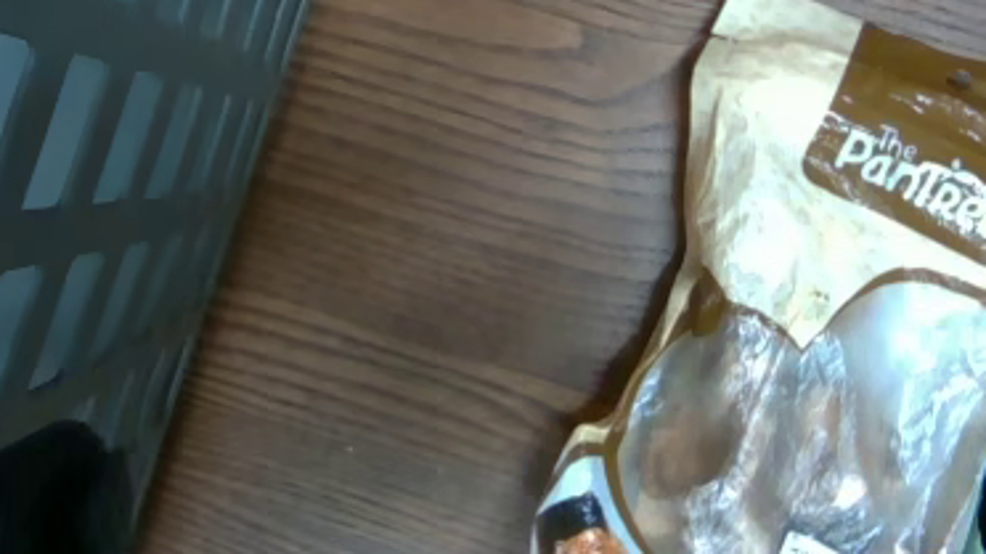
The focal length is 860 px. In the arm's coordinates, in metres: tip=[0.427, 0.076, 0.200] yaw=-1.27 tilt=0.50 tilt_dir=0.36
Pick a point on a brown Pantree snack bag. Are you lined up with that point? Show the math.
Brown Pantree snack bag: pixel (950, 210)
Where the gripper would land: (540, 293)
Error right in the picture ≈ 0.126 m
Error up in the picture ≈ 0.030 m
Picture right, in the arm's axes = (cos(yaw), sin(yaw)) = (cos(-1.27), sin(-1.27)) = (0.296, -0.955)
Picture up, in the arm's axes = (-sin(yaw), cos(yaw)) = (0.955, 0.296)
Move = error right × picture right + error up × picture up = 0.126 × (0.296, -0.955) + 0.030 × (0.955, 0.296) = (0.066, -0.111) m
Target = tip + move = (0.427, 0.076) + (0.066, -0.111) = (0.493, -0.035) m
Length of the move = √(0.066² + (-0.111)²) = 0.129 m
Lined up (within 0.02 m)? 0.129 ≥ 0.02, so no
